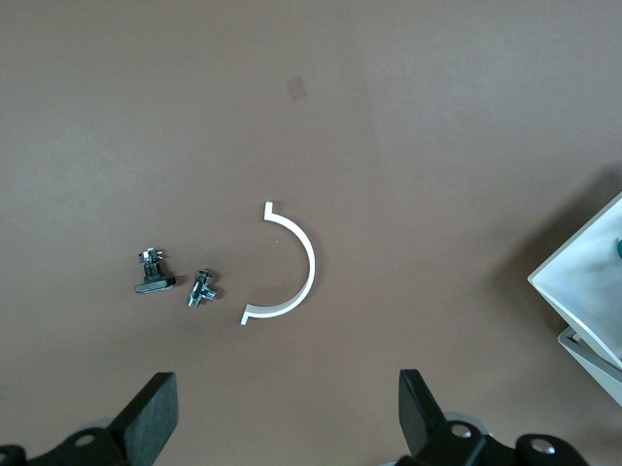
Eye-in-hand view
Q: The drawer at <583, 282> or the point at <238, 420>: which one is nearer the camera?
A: The drawer at <583, 282>
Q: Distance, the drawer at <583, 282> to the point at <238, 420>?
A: 0.588 m
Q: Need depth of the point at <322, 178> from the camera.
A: 0.558 m
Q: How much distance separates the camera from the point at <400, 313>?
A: 0.599 m
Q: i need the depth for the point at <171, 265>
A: 0.586 m
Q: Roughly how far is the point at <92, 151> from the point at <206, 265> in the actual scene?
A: 0.235 m
